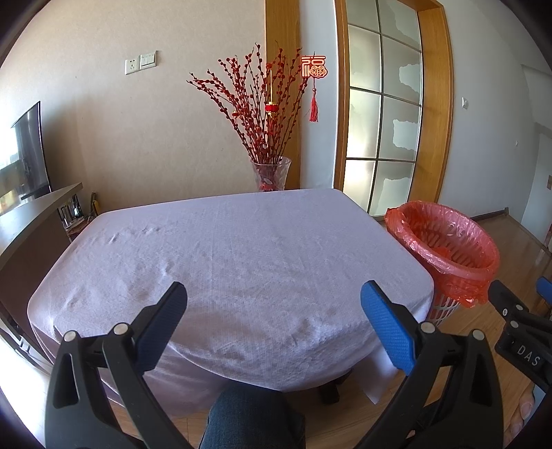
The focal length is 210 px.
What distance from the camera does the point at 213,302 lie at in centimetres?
23.3

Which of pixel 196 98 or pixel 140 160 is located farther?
pixel 140 160

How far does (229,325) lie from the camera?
0.207m

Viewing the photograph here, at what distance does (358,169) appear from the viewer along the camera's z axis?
4.736ft

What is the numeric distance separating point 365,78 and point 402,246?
1337 millimetres

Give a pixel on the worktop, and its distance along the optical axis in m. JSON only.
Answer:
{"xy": [241, 249], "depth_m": 0.329}

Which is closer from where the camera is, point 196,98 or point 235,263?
point 235,263

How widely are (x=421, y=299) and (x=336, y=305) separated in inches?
4.98

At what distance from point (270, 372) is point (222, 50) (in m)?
1.100

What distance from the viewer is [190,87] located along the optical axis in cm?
75.7

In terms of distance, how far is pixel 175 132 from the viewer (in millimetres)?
849

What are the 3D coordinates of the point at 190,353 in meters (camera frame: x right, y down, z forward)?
(-0.085, 0.130, 0.175)

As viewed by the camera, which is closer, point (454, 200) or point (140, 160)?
point (140, 160)

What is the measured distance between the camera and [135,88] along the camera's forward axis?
67.9cm

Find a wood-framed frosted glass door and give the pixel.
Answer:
[379, 121]

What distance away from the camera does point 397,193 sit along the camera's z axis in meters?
1.633

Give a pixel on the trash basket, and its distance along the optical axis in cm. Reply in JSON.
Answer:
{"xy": [448, 249], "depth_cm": 44.5}

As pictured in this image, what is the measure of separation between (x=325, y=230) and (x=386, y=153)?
141.8 cm

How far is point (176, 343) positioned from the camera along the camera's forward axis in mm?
178

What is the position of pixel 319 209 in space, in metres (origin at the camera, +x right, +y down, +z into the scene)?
(0.097, -0.036, 0.449)
